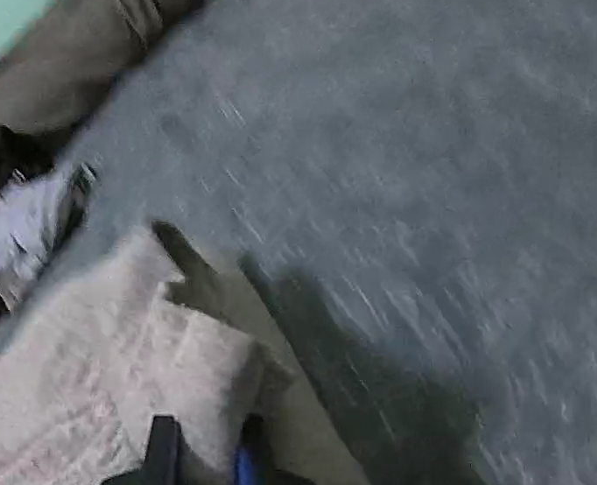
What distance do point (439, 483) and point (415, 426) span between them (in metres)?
0.023

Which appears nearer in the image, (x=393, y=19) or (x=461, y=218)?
(x=461, y=218)

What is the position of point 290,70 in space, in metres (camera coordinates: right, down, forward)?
(-0.003, -0.132, 0.399)

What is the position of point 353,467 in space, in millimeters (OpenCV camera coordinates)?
(17, 63, 143)

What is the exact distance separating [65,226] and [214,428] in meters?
0.483

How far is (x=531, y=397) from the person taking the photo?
145 millimetres

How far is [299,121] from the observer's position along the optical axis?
33.8cm

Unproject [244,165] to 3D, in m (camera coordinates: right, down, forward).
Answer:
(-0.035, -0.051, 0.352)

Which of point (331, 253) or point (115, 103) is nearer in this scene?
point (331, 253)

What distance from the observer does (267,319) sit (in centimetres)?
22.4

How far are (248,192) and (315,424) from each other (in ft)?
0.640

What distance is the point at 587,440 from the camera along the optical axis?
0.124 m

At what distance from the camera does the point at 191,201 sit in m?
0.374

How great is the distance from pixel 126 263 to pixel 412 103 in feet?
0.549

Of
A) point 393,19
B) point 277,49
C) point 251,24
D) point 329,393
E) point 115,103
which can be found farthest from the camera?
point 115,103

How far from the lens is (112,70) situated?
0.752 metres

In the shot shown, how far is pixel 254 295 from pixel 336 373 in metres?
0.057

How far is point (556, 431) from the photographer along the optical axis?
13.2 cm

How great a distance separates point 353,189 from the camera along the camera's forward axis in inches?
10.34

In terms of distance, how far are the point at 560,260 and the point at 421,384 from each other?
0.063m

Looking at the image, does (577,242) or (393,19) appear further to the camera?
(393,19)

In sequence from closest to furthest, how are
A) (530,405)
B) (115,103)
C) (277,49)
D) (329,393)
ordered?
(530,405) → (329,393) → (277,49) → (115,103)

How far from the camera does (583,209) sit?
16.7 cm
